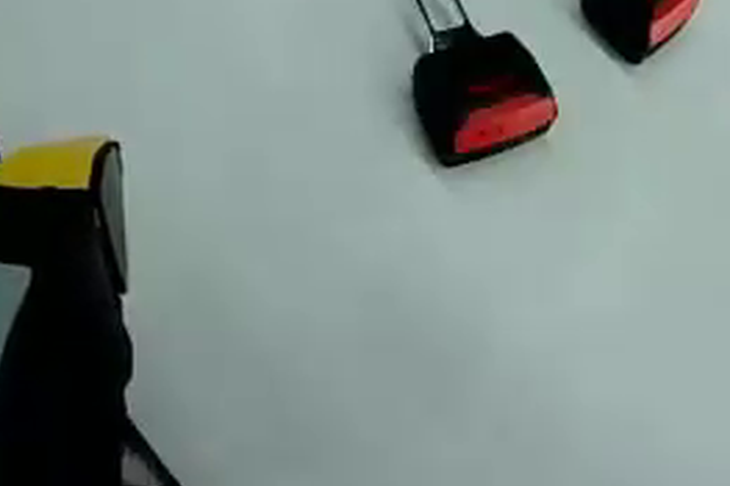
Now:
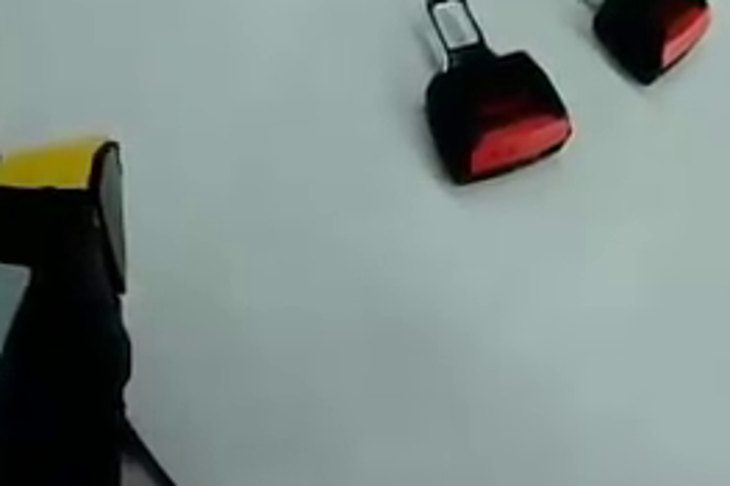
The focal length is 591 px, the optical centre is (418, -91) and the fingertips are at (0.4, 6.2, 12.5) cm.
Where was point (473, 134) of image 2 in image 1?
[459, 115]
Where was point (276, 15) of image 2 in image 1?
[264, 3]
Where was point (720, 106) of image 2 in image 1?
[711, 85]
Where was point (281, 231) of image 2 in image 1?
[272, 220]
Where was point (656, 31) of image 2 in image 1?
[644, 11]
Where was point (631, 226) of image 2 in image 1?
[622, 207]
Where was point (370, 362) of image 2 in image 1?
[362, 351]
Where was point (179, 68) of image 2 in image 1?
[170, 58]
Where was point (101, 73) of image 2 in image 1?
[94, 66]
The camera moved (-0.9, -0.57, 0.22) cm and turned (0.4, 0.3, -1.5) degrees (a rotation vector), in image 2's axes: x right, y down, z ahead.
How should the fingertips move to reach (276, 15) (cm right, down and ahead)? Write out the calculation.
In image 1: (264, 3)
Lens distortion: small
Corrected for the turn = (264, 3) rotated by (-0.4, -0.3, 1.5) degrees = (258, 3)
Parallax in x = 258 - 276 = -18 px
Pixels from centre = 258 - 418 = -160 px
Depth = (focal length * move right - pixels from centre * move ahead) / parallax = (591 * (-0.9) - (-160) * 0.22) / (-18) = (-531.9 - (-35.2)) / (-18) = -496.7 / (-18) = 27.6 cm
Right of the camera: about -6.9 cm
Down from the camera: about 5.1 cm
Offset = (right, down, depth) - fingertips = (-6.9, 5.1, 27.6) - (0.4, 6.2, 12.5) = (-7.3, -1.1, 15.1) cm
If I closed now, would that point be between the fingertips? no
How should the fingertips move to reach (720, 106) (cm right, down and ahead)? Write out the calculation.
In image 1: (711, 85)
Lens distortion: too large to triangulate
Estimated depth: about 27.6 cm
Right of the camera: about 16.3 cm
Down from the camera: about 10.6 cm
Offset = (right, down, depth) - fingertips = (16.3, 10.6, 27.6) - (0.4, 6.2, 12.5) = (15.9, 4.4, 15.1) cm
If I closed now, would that point be between the fingertips? no
